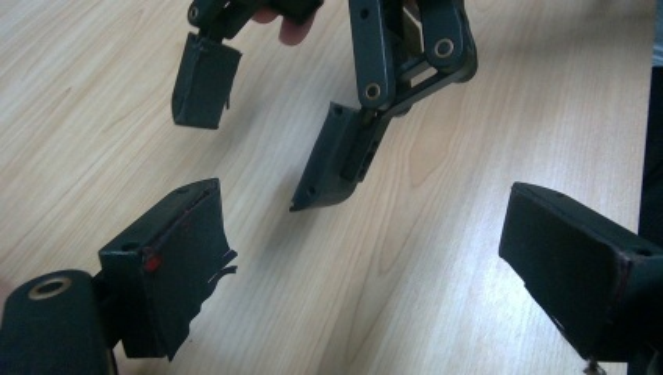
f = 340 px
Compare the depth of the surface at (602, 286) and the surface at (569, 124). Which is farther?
the surface at (569, 124)

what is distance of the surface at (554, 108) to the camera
roughly 23.3 cm

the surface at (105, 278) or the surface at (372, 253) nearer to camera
the surface at (105, 278)

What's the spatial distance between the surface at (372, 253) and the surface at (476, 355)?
roughly 7.3 cm

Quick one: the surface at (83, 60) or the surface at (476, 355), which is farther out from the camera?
the surface at (83, 60)

